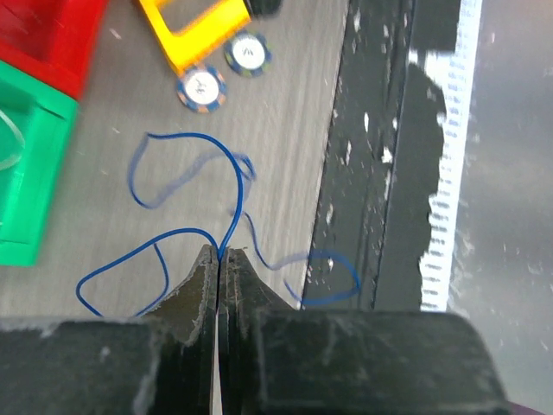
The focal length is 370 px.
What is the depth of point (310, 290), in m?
0.31
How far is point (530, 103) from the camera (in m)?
0.35
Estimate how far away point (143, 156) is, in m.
0.30
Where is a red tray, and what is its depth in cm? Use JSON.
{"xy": [36, 34], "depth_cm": 29.3}
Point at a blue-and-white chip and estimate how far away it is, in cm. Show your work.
Location: (248, 55)
Edges: (235, 36), (263, 73)
Size in the image = √((263 − 235)² + (73 − 36)²) = 46 px
Physical size ≈ 4.0 cm
Depth = focal length × physical size ÷ size in the image = 370 × 4.0 ÷ 46 = 32.2 cm
